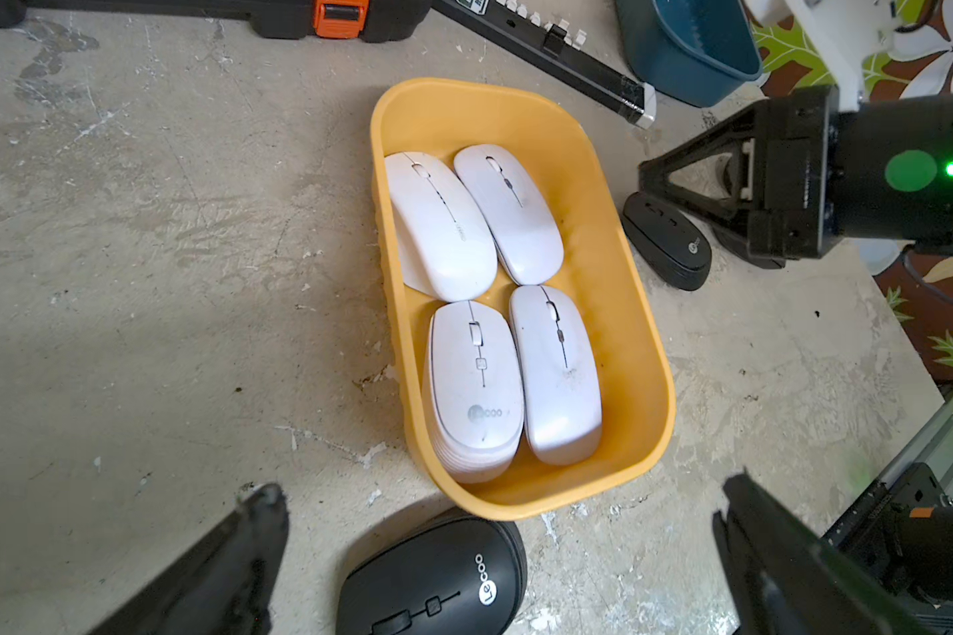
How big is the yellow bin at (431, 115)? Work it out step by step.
Actual size: about 24.7 cm
Edges: (493, 86), (553, 508)
Apparent size = sqrt((553 - 493)^2 + (508 - 86)^2) = 426 px
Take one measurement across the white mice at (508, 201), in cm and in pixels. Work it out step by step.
Actual size: about 10.8 cm
Edges: (479, 145), (548, 279)
Apparent size = sqrt((548 - 479)^2 + (279 - 145)^2) = 151 px
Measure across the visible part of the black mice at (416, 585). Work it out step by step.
Actual size: about 8.8 cm
Edges: (342, 585), (525, 585)
Apparent size = 525 - 342 = 183 px
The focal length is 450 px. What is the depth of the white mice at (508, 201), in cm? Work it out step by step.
Distance from the camera = focal length * actual size / apparent size = 450 * 10.8 / 151 = 32.2 cm
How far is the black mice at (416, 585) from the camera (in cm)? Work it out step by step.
Distance from the camera = focal length * actual size / apparent size = 450 * 8.8 / 183 = 21.6 cm
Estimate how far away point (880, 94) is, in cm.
60.5
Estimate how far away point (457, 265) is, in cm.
28.7
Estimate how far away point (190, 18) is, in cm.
30.7
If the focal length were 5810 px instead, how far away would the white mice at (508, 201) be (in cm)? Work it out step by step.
Distance from the camera = focal length * actual size / apparent size = 5810 * 10.8 / 151 = 415.5 cm
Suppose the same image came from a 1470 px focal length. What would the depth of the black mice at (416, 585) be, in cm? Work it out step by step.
Distance from the camera = focal length * actual size / apparent size = 1470 * 8.8 / 183 = 70.7 cm
